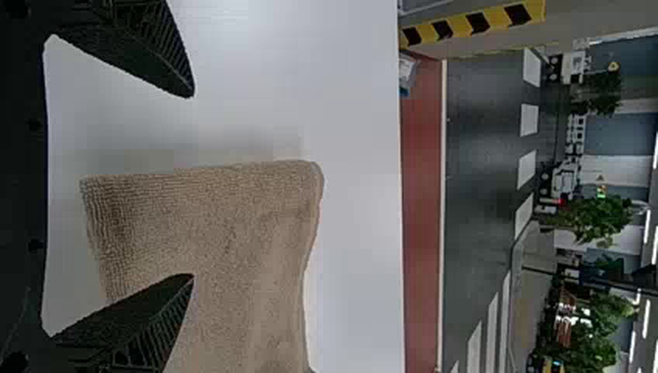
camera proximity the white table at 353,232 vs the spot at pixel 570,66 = white table at 353,232
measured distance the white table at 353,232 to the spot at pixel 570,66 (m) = 9.74
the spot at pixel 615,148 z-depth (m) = 11.43
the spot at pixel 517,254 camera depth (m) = 6.04
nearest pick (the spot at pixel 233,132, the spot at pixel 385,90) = spot at pixel 233,132
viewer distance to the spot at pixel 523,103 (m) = 5.93
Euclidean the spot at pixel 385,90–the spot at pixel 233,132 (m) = 0.26
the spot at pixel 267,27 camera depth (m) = 0.31
